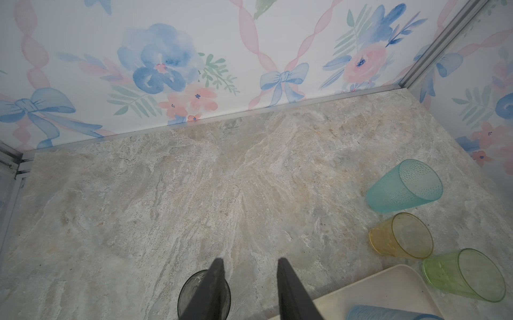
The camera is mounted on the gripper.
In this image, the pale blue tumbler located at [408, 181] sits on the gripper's right.
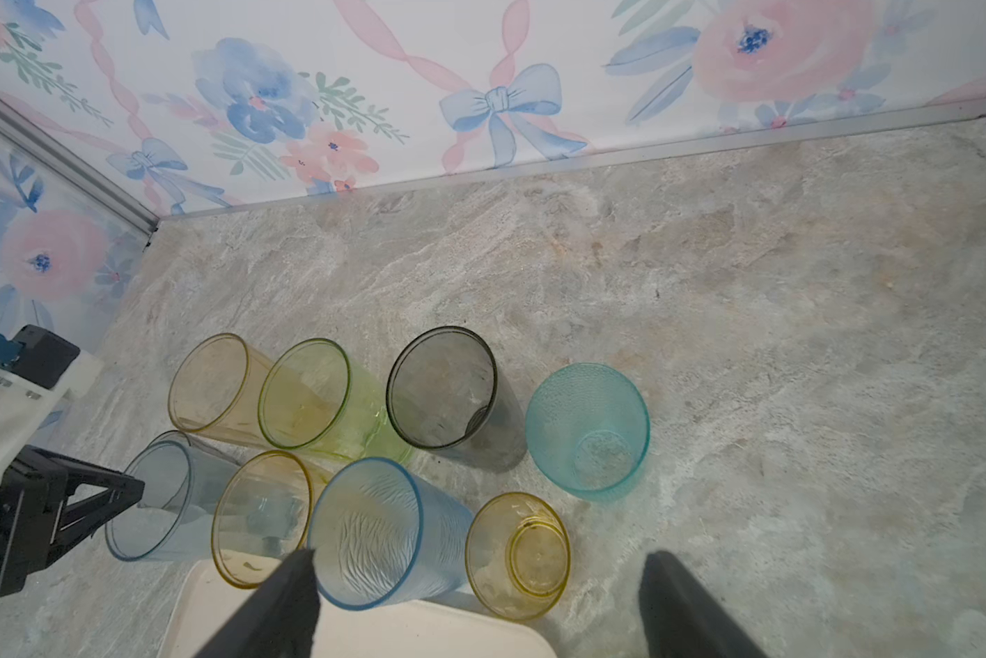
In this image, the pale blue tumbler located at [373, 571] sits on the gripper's left.
